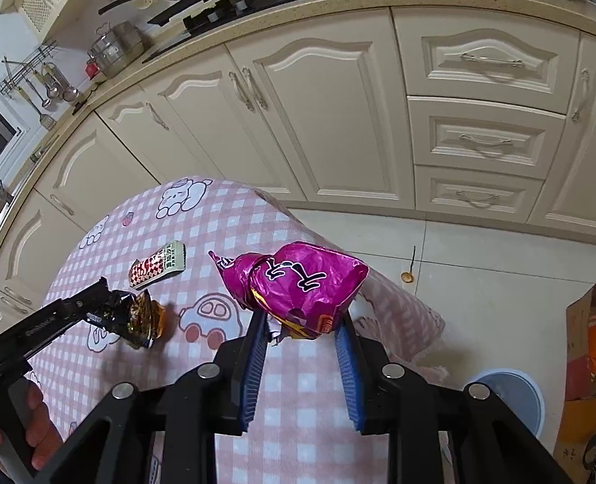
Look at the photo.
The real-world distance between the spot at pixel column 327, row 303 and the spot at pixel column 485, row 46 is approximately 600 mm.
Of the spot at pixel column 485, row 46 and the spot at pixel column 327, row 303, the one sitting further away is the spot at pixel column 485, row 46.
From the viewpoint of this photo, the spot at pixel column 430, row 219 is 949 mm away.
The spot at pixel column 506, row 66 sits 386 mm from the camera.
